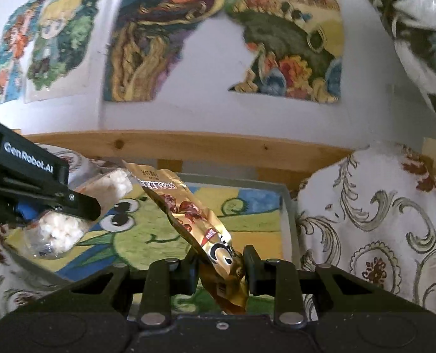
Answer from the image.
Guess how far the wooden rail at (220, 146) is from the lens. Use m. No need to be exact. The wooden rail at (220, 146) sits about 0.42m away.
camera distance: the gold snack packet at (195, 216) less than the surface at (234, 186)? yes
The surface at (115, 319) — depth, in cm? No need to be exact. It's about 5cm away.
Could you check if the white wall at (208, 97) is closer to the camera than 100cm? yes
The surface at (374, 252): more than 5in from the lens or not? yes
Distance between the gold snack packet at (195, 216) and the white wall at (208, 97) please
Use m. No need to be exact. I'd say 0.39m.
